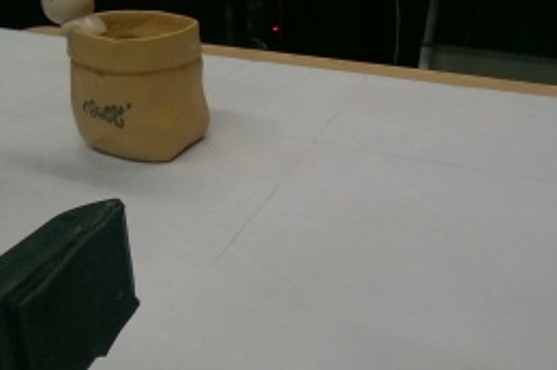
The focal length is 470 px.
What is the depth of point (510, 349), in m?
0.18
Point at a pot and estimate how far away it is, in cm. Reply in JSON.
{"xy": [138, 86], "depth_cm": 26.3}
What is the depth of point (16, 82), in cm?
41.1
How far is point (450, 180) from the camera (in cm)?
27.9
